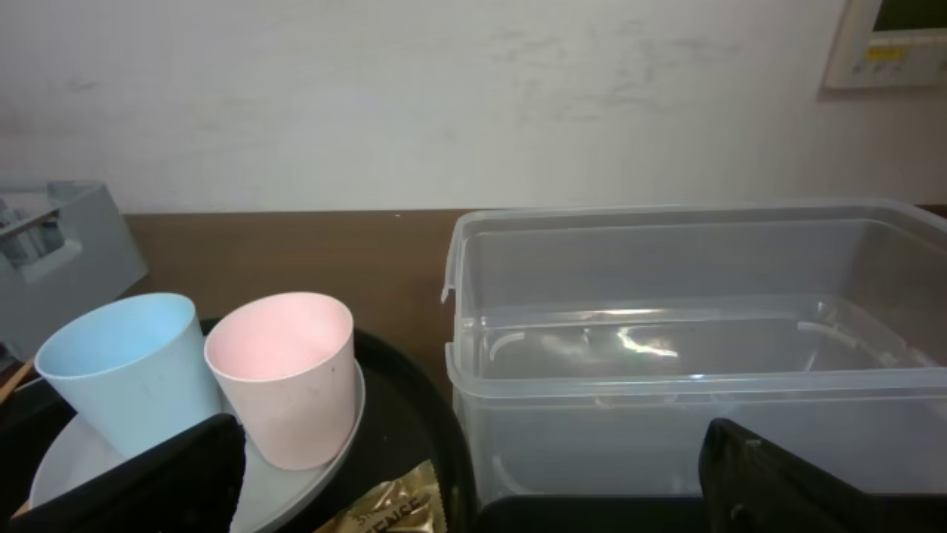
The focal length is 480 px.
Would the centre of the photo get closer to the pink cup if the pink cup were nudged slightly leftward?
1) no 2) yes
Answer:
1
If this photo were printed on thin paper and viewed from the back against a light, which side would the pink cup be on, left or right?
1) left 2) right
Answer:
2
